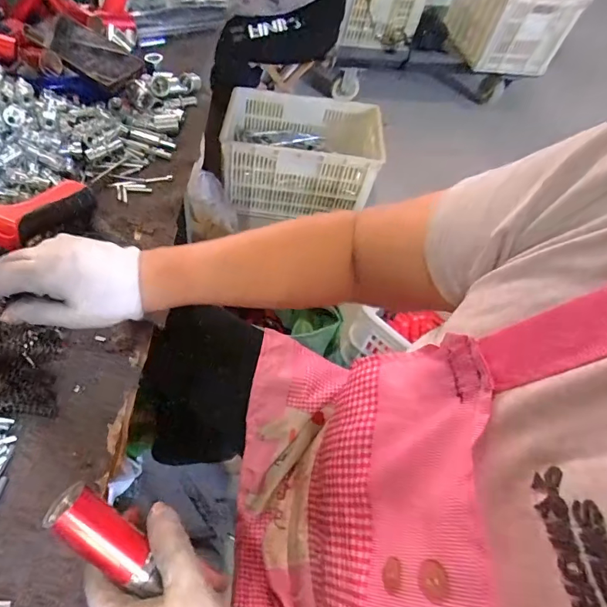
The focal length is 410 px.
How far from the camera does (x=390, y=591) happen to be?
0.214 metres

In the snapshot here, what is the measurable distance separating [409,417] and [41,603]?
0.269 m

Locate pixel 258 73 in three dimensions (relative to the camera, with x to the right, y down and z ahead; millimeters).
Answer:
(-185, -857, 1520)

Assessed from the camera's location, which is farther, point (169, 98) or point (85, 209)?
point (169, 98)

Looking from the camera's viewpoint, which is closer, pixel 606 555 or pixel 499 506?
pixel 606 555

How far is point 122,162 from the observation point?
524 mm

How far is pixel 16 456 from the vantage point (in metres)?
0.292

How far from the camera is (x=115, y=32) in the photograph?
0.580 meters

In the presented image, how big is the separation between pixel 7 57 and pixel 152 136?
8.54 inches

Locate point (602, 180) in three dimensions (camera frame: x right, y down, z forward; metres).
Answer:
(0.138, -0.058, 0.219)

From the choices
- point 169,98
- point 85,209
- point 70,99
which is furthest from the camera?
point 169,98

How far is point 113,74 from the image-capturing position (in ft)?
1.784

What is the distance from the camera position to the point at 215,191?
1.267 meters

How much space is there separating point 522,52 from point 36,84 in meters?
1.856

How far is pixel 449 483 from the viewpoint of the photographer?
0.702ft

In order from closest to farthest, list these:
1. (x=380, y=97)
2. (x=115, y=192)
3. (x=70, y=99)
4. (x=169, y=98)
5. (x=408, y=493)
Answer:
1. (x=408, y=493)
2. (x=115, y=192)
3. (x=70, y=99)
4. (x=169, y=98)
5. (x=380, y=97)

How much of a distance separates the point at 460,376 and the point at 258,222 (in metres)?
1.095

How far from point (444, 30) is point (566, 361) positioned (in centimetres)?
196.9

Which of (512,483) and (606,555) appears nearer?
(606,555)

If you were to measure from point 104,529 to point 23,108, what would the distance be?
0.511m

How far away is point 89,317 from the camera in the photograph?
0.289m

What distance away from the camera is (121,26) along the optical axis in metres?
0.634

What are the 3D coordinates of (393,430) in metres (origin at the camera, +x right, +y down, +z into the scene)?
(0.052, 0.079, 0.263)
